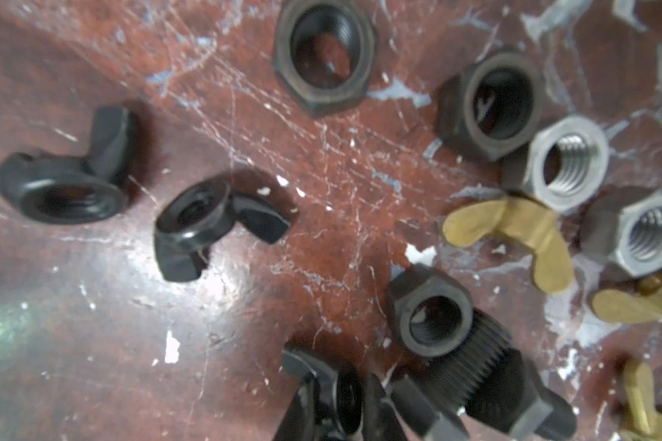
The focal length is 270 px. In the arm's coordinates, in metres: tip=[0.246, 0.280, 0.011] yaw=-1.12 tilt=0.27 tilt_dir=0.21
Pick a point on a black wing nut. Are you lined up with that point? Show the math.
Black wing nut: at (346, 401)
Where the gripper would land: (333, 386)
Error right in the image ≈ 0.004 m
Error up in the image ≈ -0.001 m
Image right, in the arm's axes = (cos(yaw), sin(yaw)) = (cos(-1.12), sin(-1.12)) = (0.436, -0.900)
Image up, in the arm's axes = (-sin(yaw), cos(yaw)) = (0.900, 0.436)
Move = error right · image right + error up · image up = 0.004 · (0.436, -0.900) + (-0.001) · (0.900, 0.436) = (0.001, -0.004) m
Goal = tip + move = (0.246, 0.280) + (0.001, -0.004) = (0.247, 0.276) m
Distance to move = √(0.001² + (-0.004)²) = 0.004 m
Lined up (within 0.02 m)? 0.004 < 0.02, so yes
